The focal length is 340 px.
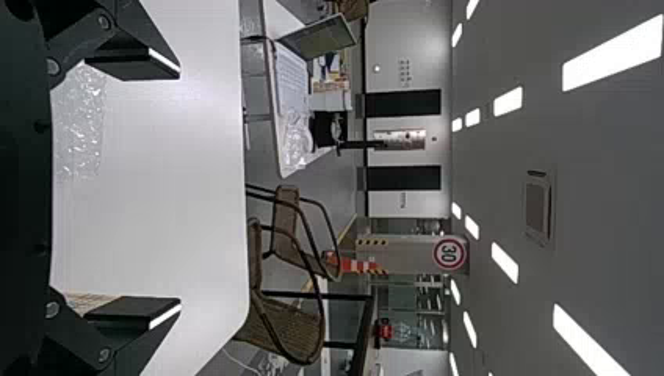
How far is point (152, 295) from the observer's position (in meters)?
0.418

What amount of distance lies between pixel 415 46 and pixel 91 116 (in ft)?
33.979

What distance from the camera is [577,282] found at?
3.079 meters

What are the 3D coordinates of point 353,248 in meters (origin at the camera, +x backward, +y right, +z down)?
(-8.160, 0.378, 1.484)

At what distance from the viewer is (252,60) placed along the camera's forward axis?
109.81 inches

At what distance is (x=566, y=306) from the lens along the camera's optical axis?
3272 millimetres

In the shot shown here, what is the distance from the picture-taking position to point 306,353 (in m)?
1.461

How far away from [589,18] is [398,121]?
6894 mm

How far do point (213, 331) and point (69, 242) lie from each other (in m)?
0.295

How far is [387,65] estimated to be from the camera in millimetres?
9709

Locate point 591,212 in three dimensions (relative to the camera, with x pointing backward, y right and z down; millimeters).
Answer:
(-2875, 2164, 221)

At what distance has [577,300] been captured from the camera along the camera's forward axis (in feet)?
10.098

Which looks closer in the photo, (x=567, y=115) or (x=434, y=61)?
(x=567, y=115)

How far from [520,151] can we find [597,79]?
1887mm

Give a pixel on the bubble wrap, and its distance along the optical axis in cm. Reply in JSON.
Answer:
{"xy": [77, 121], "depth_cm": 25.3}

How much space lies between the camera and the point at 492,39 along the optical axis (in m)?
5.859

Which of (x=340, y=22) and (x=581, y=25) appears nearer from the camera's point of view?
(x=340, y=22)

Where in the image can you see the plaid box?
(86, 301)

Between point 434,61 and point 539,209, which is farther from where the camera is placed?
point 434,61
